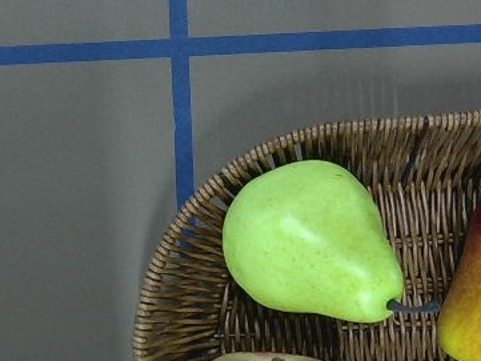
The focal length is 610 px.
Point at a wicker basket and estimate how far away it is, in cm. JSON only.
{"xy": [427, 168], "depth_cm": 32.0}
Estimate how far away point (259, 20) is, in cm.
33.9
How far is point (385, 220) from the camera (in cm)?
32.6
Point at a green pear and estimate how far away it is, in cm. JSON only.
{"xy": [308, 248], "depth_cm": 28.0}
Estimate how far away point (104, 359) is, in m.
0.351
